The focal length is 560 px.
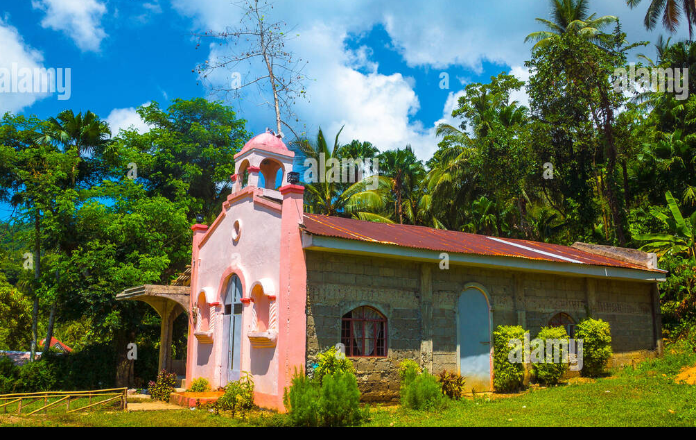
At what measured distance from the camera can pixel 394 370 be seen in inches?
539

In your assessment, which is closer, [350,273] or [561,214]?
[350,273]

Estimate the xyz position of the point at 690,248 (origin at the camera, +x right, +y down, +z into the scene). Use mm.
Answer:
(12721, 1033, 20949)

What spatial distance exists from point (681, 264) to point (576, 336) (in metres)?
6.45

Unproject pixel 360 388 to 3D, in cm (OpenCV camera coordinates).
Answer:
(28, 386, 1298)

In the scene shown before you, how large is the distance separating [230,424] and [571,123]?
77.8ft

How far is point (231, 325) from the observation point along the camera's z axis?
15255 mm

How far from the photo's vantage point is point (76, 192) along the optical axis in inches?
908

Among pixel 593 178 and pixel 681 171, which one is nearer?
pixel 681 171

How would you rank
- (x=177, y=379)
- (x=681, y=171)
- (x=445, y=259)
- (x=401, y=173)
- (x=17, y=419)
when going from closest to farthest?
1. (x=17, y=419)
2. (x=445, y=259)
3. (x=177, y=379)
4. (x=681, y=171)
5. (x=401, y=173)

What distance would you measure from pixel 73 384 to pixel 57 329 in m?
19.3

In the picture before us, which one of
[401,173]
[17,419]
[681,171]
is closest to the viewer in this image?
[17,419]

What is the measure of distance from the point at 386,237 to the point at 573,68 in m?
17.5

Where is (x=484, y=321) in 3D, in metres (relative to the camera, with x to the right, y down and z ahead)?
(3.83, 2.83, 15.77)

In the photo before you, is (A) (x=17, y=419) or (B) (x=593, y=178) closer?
(A) (x=17, y=419)

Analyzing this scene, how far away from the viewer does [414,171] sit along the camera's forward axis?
3857 centimetres

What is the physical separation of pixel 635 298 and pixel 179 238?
62.2ft

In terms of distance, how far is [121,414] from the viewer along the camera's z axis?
1283cm

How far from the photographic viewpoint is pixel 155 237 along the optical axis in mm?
23620

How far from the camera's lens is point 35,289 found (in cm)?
2256

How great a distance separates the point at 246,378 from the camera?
13.5 m

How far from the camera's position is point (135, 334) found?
23.1m

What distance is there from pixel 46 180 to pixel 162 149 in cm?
867
